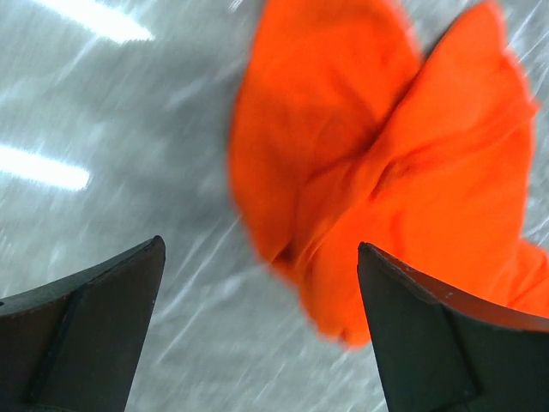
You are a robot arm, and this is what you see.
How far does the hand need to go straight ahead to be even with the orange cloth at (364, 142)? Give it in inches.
Around 3.7 inches to go.
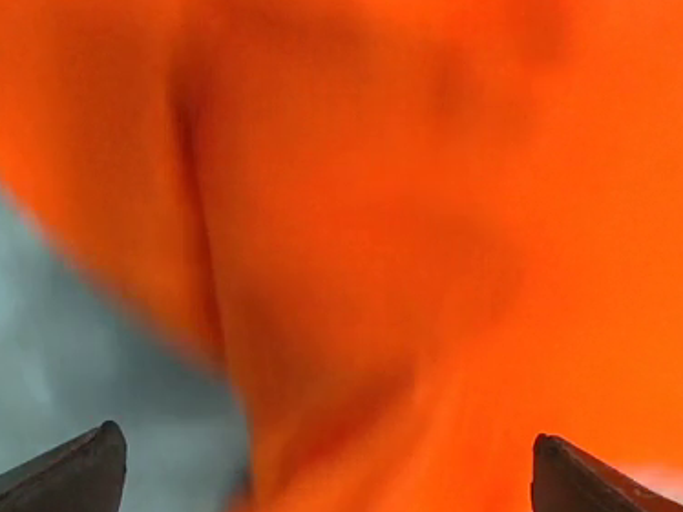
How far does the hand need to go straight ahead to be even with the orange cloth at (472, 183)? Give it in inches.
Around 2.9 inches to go.
